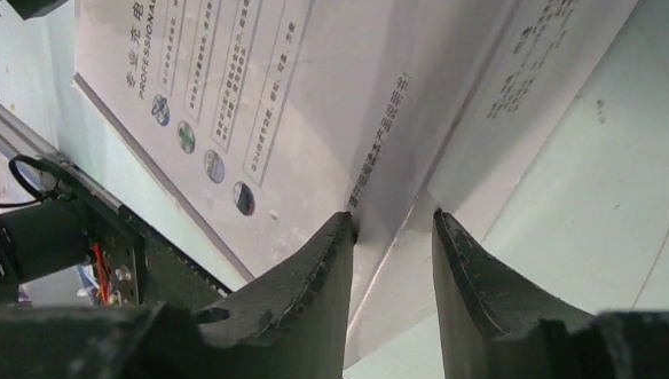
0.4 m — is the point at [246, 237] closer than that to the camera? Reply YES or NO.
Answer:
YES
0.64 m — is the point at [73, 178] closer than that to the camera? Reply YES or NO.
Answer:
YES
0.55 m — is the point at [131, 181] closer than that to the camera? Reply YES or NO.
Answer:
YES
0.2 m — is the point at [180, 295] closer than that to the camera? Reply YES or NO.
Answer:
NO
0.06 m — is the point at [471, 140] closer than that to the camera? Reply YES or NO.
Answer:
NO
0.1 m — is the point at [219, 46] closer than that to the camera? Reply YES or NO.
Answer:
NO
